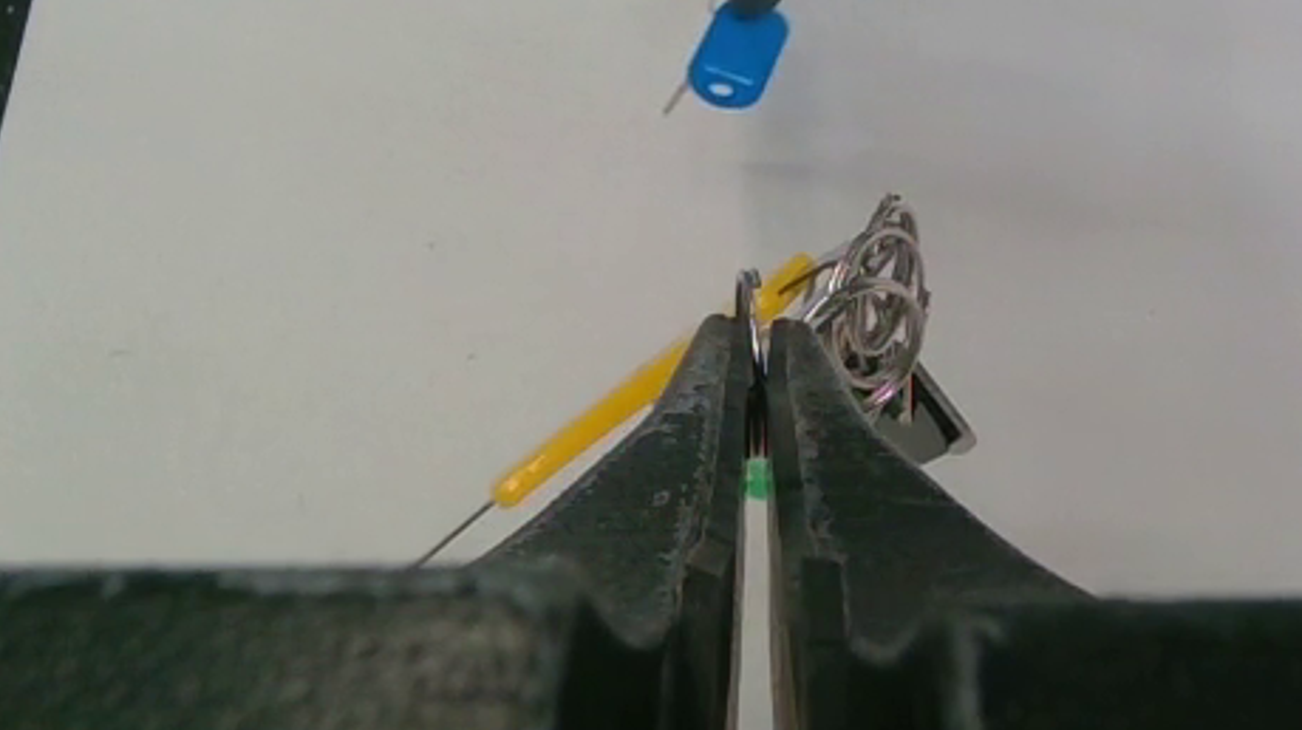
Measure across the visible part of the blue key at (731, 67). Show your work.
Real size ≈ 3.0 cm
Edge pixels: (712, 106), (759, 12)
Apparent size = √((759 - 712)² + (106 - 12)²) = 105 px
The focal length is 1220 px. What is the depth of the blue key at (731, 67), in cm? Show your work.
Depth = focal length · real size / apparent size = 1220 · 3.0 / 105 = 34.9 cm
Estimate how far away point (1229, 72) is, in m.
0.587
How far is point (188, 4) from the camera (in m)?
0.379
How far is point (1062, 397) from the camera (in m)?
0.456
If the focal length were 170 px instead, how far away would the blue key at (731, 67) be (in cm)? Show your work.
Depth = focal length · real size / apparent size = 170 · 3.0 / 105 = 4.9 cm
